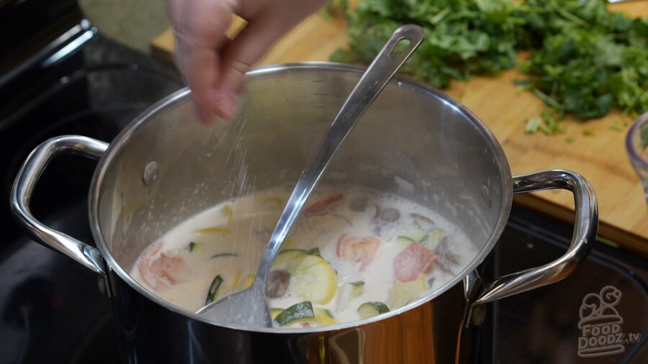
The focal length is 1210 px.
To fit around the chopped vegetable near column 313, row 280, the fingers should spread 34 millimetres.
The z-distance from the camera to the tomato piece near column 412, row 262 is 818 millimetres.
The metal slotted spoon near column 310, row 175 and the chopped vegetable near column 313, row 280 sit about 69 millimetres from each other.
